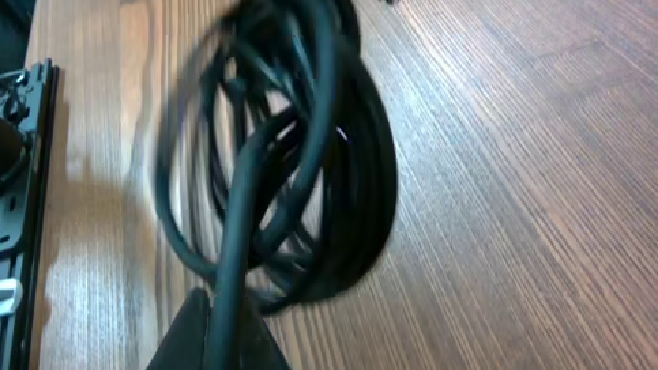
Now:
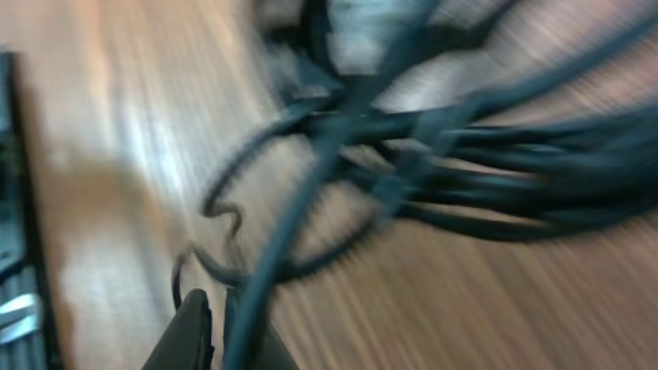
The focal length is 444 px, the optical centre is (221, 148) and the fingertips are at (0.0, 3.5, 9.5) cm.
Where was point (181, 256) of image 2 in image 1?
[161, 277]
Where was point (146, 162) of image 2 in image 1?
[151, 188]
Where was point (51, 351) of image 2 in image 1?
[22, 336]
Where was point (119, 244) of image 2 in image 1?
[108, 254]
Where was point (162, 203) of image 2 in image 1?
[156, 225]
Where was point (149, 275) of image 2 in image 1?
[128, 286]
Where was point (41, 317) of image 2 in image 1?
[19, 303]
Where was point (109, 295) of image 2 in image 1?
[87, 298]
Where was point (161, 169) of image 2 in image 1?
[163, 196]
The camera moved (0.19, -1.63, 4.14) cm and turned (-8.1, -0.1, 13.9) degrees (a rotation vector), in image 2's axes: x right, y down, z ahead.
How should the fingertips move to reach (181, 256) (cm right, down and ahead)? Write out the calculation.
Match in image 1: (161, 277)
Lens distortion: small
Without the rotation = (161, 277) rotated by (8.1, 0.1, -13.9) degrees = (188, 222)
Shift in y = 222 - 256 = -34 px
Pixels from centre = 222 - 148 = 74 px
Depth = (focal length * move down - pixels from centre * move ahead) / shift = (444 * (-1.63) - 74 * 4.14) / (-34) = (-723.72 - 306.36) / (-34) = -1030.08 / (-34) = 30.3 cm
Right of the camera = (x - centre x) * depth / focal length = (181 - 221) * 30.3 / 444 = -2.7 cm
Down from the camera = (y - centre y) * depth / focal length = (256 - 148) * 30.3 / 444 = 7.4 cm
From the fingertips = (right, down, depth) - fingertips = (-2.7, 7.4, 30.3) - (0.0, 3.5, 9.5) = (-2.7, 3.9, 20.8) cm
Between the fingers? no
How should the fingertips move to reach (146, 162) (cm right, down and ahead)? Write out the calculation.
Match in image 1: (151, 188)
Lens distortion: small
Without the rotation = (151, 188) rotated by (8.1, 0.1, -13.9) degrees = (156, 141)
Shift in y = 141 - 162 = -21 px
Pixels from centre = 141 - 148 = -7 px
Depth = (focal length * move down - pixels from centre * move ahead) / shift = (444 * (-1.63) - (-7) * 4.14) / (-21) = (-723.72 - (-28.98)) / (-21) = -694.74 / (-21) = 33.1 cm
Right of the camera = (x - centre x) * depth / focal length = (146 - 221) * 33.1 / 444 = -5.6 cm
Down from the camera = (y - centre y) * depth / focal length = (162 - 148) * 33.1 / 444 = 1.0 cm
From the fingertips = (right, down, depth) - fingertips = (-5.6, 1.0, 33.1) - (0.0, 3.5, 9.5) = (-5.6, -2.5, 23.6) cm
Between the fingers? no
